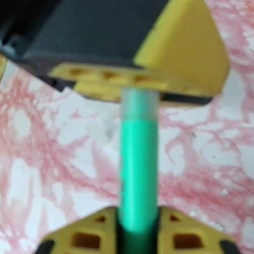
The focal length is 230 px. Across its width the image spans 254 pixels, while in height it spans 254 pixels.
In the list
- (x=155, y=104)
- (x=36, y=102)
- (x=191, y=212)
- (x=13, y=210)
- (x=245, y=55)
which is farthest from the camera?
(x=36, y=102)

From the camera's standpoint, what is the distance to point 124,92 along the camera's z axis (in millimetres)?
84

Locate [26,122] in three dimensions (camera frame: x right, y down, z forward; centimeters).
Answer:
(-18.0, -0.6, 37.6)

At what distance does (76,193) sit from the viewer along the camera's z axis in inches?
10.37

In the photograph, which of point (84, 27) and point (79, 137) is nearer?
point (84, 27)

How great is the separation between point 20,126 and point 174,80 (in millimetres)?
377

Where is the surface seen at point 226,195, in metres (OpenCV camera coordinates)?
(0.095, 0.068, 0.195)

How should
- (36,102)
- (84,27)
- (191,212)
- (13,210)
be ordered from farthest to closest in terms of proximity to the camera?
(36,102) > (13,210) > (191,212) > (84,27)

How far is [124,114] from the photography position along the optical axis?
0.273ft

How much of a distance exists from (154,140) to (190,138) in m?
0.172

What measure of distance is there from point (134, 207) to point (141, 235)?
0.011m

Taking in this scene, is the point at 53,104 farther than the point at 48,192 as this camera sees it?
Yes

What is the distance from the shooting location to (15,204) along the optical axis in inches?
11.52

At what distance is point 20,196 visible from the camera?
0.297 m

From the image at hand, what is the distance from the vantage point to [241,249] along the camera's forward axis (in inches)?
6.35

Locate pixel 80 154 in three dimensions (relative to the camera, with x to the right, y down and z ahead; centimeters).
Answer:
(-6.1, 3.6, 29.2)

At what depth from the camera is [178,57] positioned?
6.0 centimetres

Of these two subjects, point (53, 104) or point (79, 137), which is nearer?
point (79, 137)

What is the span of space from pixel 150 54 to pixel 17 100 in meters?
0.441

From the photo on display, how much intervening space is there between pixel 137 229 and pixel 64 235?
26 millimetres

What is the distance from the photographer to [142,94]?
82 mm

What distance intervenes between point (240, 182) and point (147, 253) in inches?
6.30

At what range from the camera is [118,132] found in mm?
285
